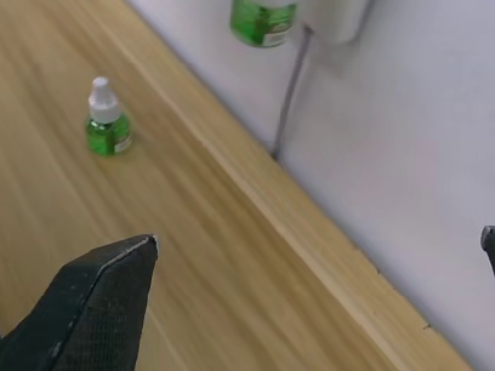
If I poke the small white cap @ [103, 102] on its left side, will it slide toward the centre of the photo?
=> yes
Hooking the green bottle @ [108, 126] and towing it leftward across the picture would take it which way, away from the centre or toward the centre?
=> away from the centre
